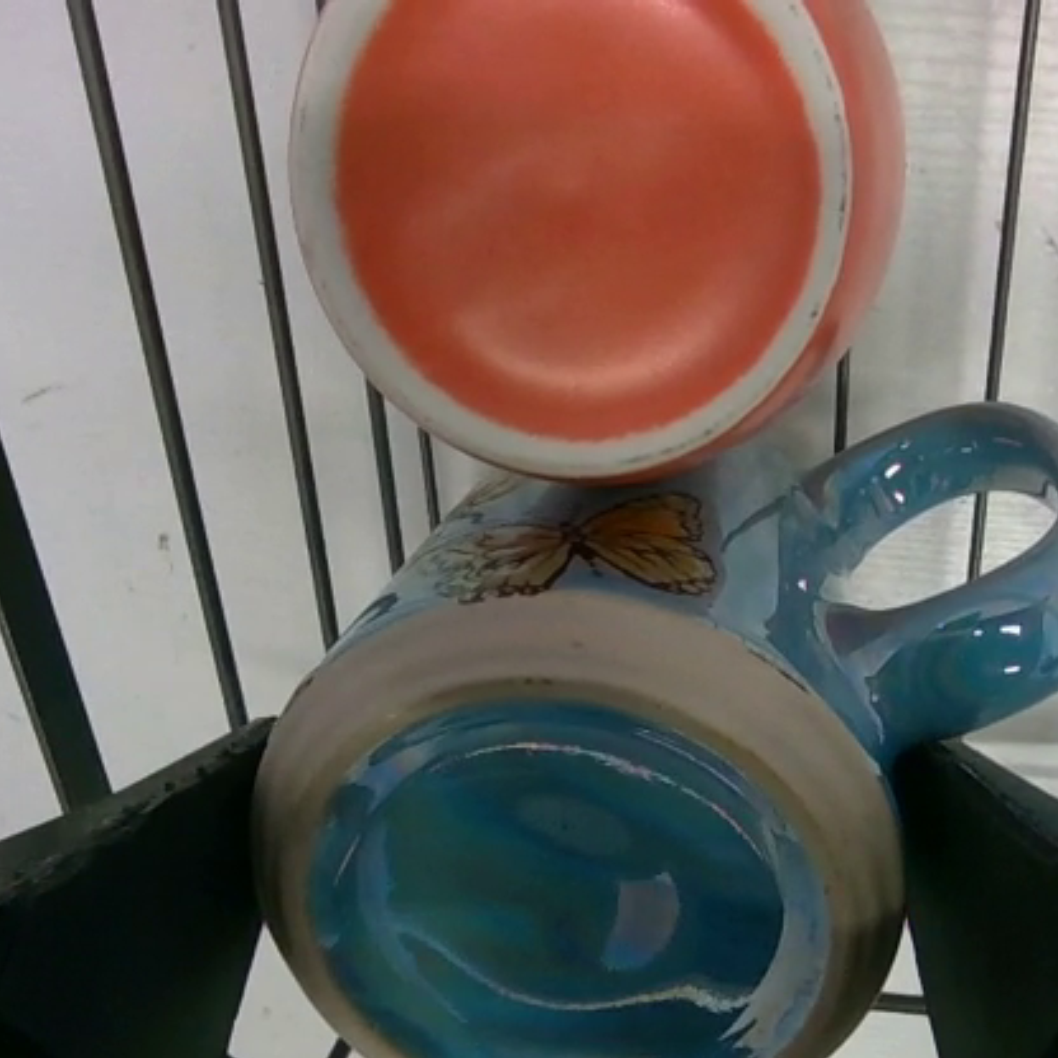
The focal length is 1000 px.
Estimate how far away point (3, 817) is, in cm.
31.8
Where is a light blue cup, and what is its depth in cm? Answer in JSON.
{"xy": [578, 820], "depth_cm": 10.7}
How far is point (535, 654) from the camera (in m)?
0.10
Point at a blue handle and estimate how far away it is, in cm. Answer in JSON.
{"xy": [962, 659], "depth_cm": 11.9}
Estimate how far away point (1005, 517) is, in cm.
23.0
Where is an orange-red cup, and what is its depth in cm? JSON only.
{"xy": [601, 222], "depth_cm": 9.8}
